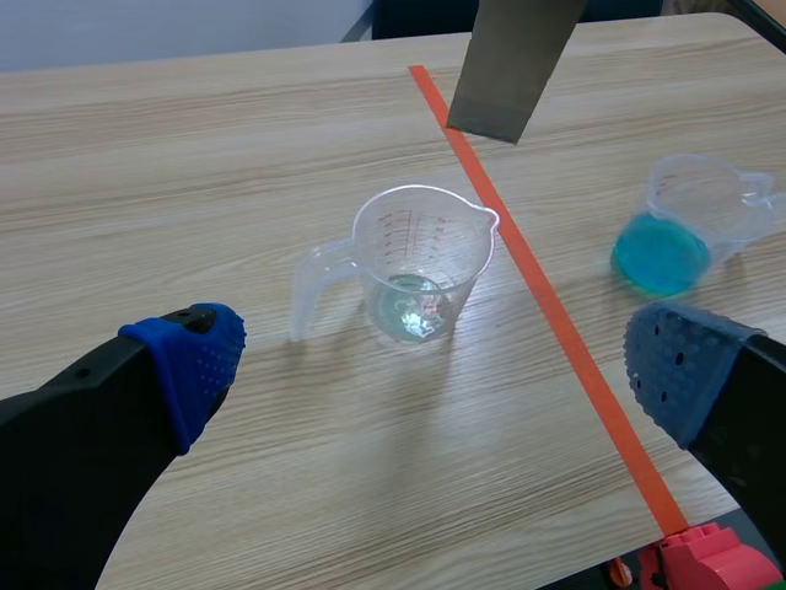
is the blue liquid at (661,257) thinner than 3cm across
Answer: no
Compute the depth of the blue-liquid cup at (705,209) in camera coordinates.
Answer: about 42cm
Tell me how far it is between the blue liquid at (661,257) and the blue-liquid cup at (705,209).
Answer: about 8cm
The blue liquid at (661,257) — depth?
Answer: about 39cm
